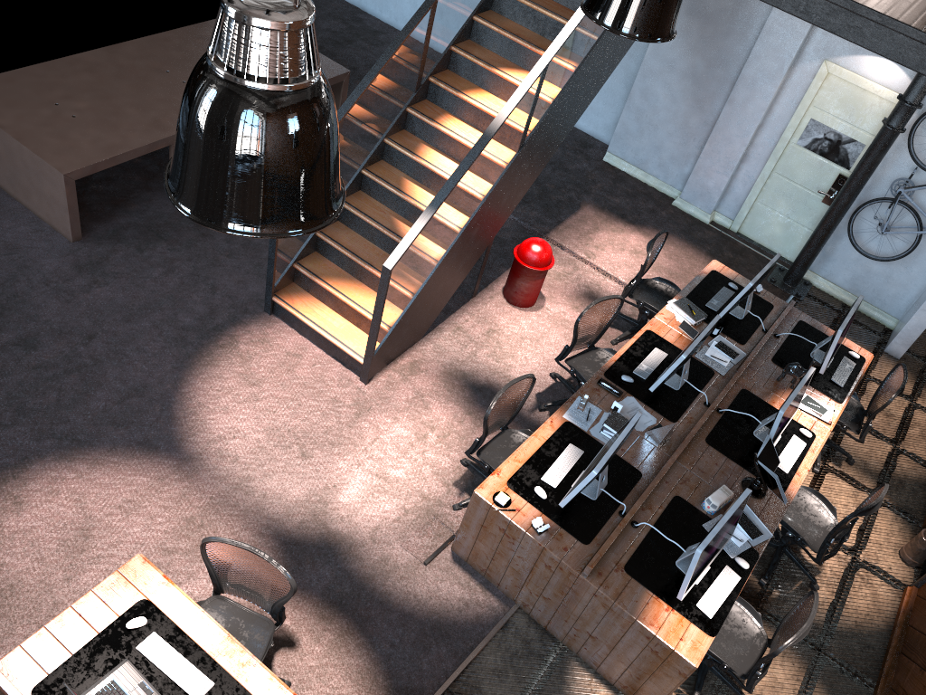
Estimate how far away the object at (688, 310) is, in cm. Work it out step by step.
Edge pixels: (671, 299), (698, 323)
Real size ≈ 32.9 cm
Size in pixels = √((698 - 671)² + (323 - 299)²) = 36 px
Focal length ≈ 800 px
Depth = focal length · real size / size in pixels = 800 · 32.9 / 36 = 731.1 cm
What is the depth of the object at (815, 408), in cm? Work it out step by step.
Edge pixels: (802, 396), (835, 414)
Real size ≈ 31.7 cm
Size in pixels = √((835 - 802)² + (414 - 396)²) = 38 px
Depth = focal length · real size / size in pixels = 800 · 31.7 / 38 = 667.4 cm
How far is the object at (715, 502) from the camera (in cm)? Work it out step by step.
Edge pixels: (728, 487), (704, 512)
Real size ≈ 24.5 cm
Size in pixels = √((728 - 704)² + (512 - 487)²) = 35 px
Depth = focal length · real size / size in pixels = 800 · 24.5 / 35 = 560.0 cm
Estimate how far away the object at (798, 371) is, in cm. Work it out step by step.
Edge pixels: (790, 387), (818, 362)
Real size ≈ 32.1 cm
Size in pixels = √((818 - 790)² + (387 - 362)²) = 38 px
Depth = focal length · real size / size in pixels = 800 · 32.1 / 38 = 675.8 cm
